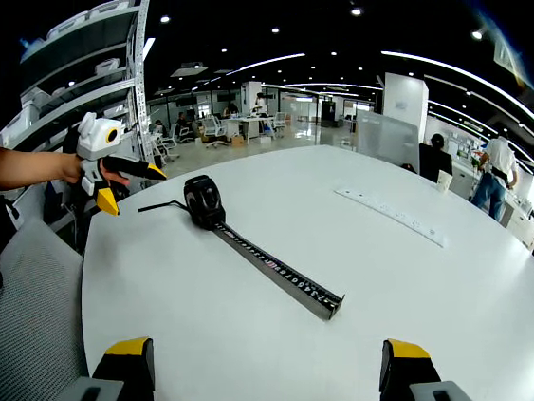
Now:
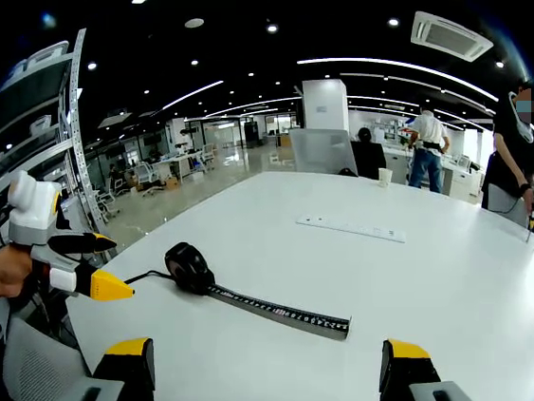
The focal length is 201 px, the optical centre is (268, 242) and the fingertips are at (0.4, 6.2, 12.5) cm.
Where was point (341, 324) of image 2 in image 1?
[331, 300]
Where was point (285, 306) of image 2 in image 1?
[279, 260]
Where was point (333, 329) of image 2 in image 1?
[319, 302]
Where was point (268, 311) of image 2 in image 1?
[261, 260]
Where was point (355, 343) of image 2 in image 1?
[338, 329]
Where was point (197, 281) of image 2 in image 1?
[206, 215]
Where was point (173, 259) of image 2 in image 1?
[190, 189]
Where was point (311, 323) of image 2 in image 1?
[298, 287]
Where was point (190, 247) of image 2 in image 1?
[208, 180]
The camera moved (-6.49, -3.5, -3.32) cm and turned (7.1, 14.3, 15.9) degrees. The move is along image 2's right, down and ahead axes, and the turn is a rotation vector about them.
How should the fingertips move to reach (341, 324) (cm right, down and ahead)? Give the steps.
Match in image 1: (331, 300)
Lens distortion: too large to triangulate
Depth by eye ≈ 24.4 cm
Right of the camera ≈ 10.0 cm
Down from the camera ≈ 11.0 cm
Offset = (right, down, depth) - fingertips = (10.0, 11.0, 24.4) - (0.4, 6.2, 12.5) = (9.6, 4.8, 11.9) cm
If I closed now, would that point be between the fingertips? no
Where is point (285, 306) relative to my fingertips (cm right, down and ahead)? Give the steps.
Match in image 1: (279, 260)
Lens distortion: small
With the camera's turn undone = (279, 260) rotated by (-7.1, -14.3, -15.9) degrees = (237, 289)
Disparity in x = 237 - 285 = -48 px
Pixels from centre = 237 - 268 = -31 px
Depth = (focal length × move right - pixels from centre × move ahead) / disparity = (201 × (-6.49) - (-31) × (-3.32)) / (-48) = (-1304.49 - 102.92) / (-48) = -1407.41 / (-48) = 29.3 cm
Right of the camera ≈ 2.7 cm
Down from the camera ≈ 9.6 cm
Offset = (right, down, depth) - fingertips = (2.7, 9.6, 29.3) - (0.4, 6.2, 12.5) = (2.3, 3.4, 16.8) cm
If I closed now, would that point be between the fingertips? no
